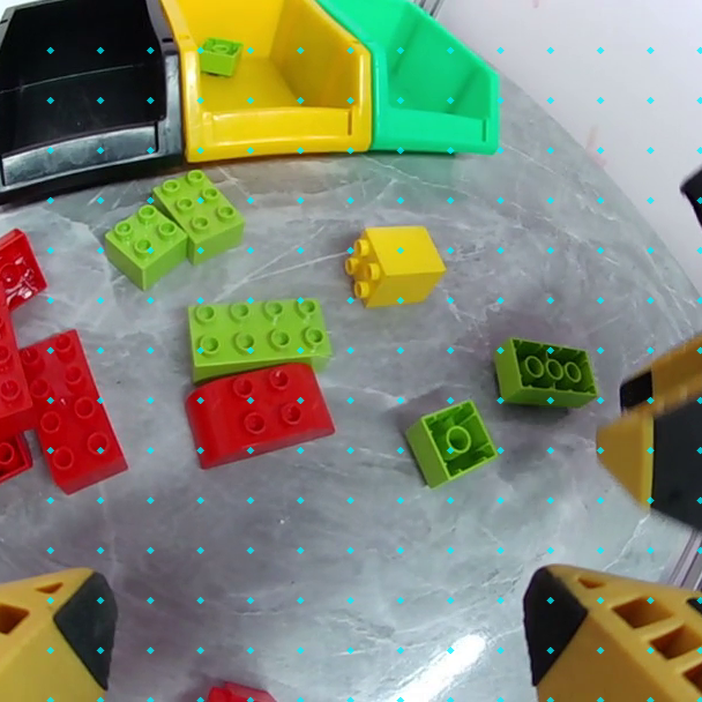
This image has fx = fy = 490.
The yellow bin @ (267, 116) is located 10.1 in from the end effector's fingertips.
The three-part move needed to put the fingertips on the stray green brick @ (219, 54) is 3.1 in to the left, 6.0 in up and 12.9 in forward.
